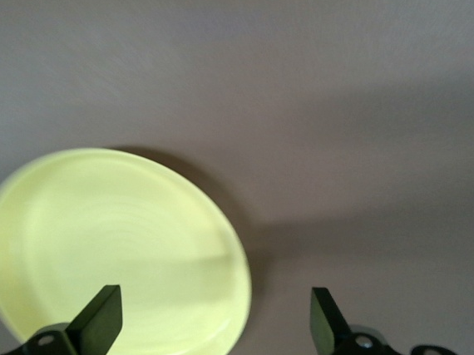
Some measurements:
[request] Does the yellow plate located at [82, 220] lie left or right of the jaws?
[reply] The answer is left.
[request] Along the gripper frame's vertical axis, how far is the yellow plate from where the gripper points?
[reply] Estimate: 0.024 m up.
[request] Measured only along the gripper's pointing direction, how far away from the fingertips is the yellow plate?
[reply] Still 0.062 m.
